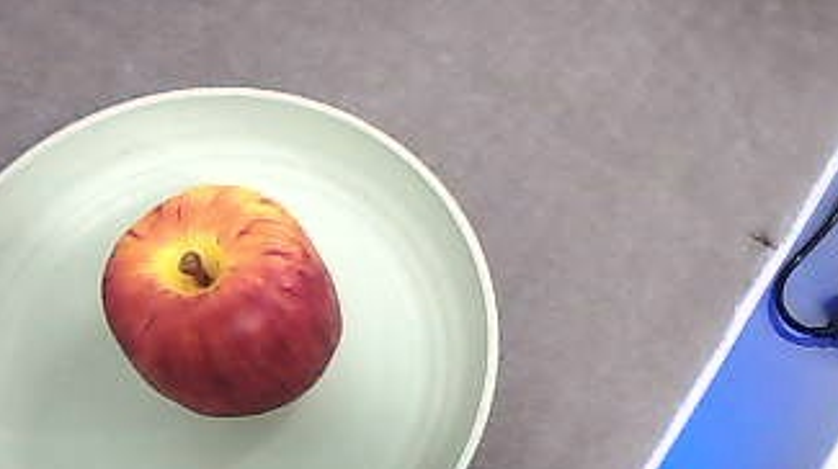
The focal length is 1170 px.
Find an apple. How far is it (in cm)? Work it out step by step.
Pixel: (223, 305)
Edge pixels: (158, 208), (288, 403)
Span in pixels = √((288 − 158)² + (403 − 208)²) = 234 px
Actual span ≈ 7.4 cm
Distance = focal length × actual span ÷ span in pixels = 1170 × 7.4 ÷ 234 = 37.0 cm
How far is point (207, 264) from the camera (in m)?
0.356
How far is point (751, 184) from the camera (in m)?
0.457
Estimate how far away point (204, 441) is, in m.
0.414
